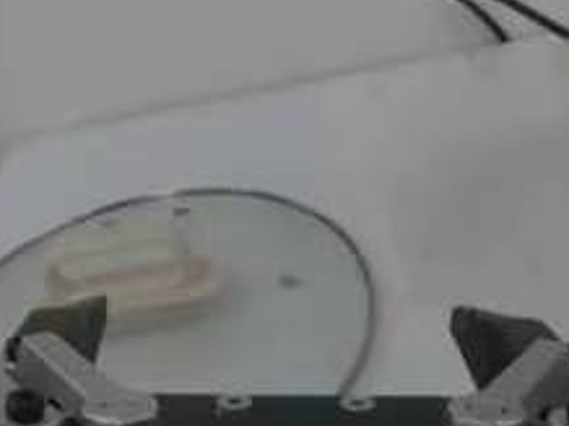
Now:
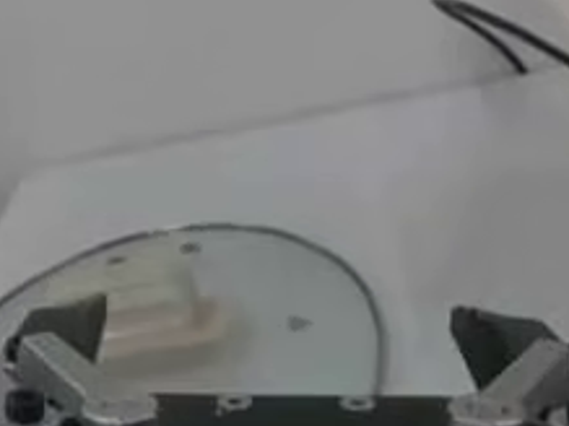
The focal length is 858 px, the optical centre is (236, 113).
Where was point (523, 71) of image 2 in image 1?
[506, 39]
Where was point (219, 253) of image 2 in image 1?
[211, 215]
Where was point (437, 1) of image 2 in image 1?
out of view
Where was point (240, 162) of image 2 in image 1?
[228, 129]
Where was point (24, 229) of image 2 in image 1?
[15, 197]
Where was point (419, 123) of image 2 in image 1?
[405, 89]
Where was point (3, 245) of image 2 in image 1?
out of view
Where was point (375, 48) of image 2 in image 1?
[361, 16]
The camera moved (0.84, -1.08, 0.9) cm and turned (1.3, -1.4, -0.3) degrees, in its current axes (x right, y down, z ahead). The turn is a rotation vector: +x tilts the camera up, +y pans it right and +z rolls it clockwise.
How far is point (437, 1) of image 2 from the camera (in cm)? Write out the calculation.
Match in image 1: out of view, so can't triangulate
Depth by eye: about 71.1 cm
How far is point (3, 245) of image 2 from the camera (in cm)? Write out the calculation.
Match in image 1: out of view, so can't triangulate
Depth by eye: about 67.7 cm
